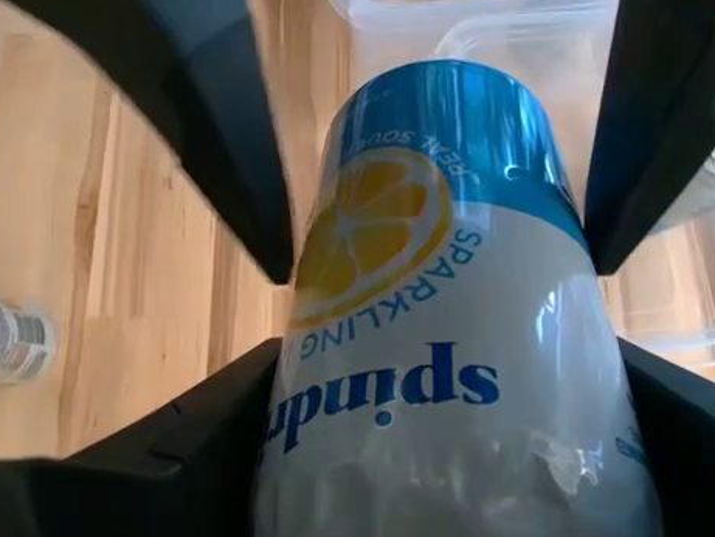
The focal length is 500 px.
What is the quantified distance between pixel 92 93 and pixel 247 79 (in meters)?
0.387

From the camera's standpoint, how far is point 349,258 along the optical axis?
9.4cm

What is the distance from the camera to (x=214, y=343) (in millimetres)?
365

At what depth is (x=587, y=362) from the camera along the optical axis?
79 millimetres

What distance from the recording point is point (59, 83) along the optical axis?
413 millimetres

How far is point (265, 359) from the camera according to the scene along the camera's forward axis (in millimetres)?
93

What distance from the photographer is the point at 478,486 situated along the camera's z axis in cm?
6.5

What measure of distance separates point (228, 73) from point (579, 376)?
7.3 cm

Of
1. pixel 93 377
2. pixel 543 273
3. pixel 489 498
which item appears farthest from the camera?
pixel 93 377

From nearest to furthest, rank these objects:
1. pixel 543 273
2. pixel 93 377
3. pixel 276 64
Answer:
1. pixel 543 273
2. pixel 93 377
3. pixel 276 64

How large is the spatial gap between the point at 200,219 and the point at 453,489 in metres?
0.352

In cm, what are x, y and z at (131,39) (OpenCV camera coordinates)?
(-3.0, -3.0, 6.9)

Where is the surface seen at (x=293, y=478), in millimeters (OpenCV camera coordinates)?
(-9, 30, 72)

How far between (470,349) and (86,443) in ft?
1.162

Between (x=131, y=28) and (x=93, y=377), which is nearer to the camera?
(x=131, y=28)

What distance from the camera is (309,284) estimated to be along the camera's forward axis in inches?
3.88

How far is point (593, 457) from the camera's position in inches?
2.70

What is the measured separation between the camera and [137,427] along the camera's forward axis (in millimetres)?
69

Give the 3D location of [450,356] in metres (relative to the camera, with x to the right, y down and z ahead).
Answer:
(0.014, 0.013, 0.075)

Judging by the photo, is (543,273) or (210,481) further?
(543,273)

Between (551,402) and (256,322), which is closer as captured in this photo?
(551,402)

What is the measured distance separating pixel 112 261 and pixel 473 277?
1.163ft

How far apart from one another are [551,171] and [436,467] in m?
0.067
